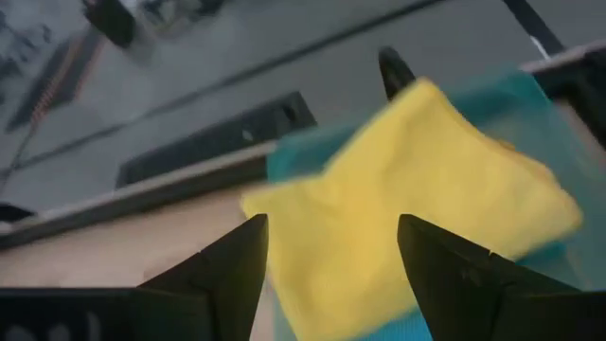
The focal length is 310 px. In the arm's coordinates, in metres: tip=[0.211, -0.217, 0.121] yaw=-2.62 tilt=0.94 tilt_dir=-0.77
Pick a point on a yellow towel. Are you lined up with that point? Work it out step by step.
Yellow towel: pixel (419, 166)
Where the gripper would land if it went straight down: (380, 276)
Error right in the picture: about 0.036 m
Error up in the picture: about 0.066 m
Picture right, in the arm's axes = (cos(yaw), sin(yaw)) = (cos(-2.62), sin(-2.62)) = (-0.867, -0.498)
Picture up, in the arm's axes = (-sin(yaw), cos(yaw)) = (0.498, -0.867)
Move = error right * picture right + error up * picture up = 0.036 * (-0.867, -0.498) + 0.066 * (0.498, -0.867) = (0.002, -0.075) m
New position = tip + move = (0.211, -0.217) + (0.002, -0.075) = (0.213, -0.292) m
Distance to move = sqrt(0.002^2 + (-0.075)^2) = 0.075 m
Lined up (within 0.02 m)? 0.075 >= 0.02, so no
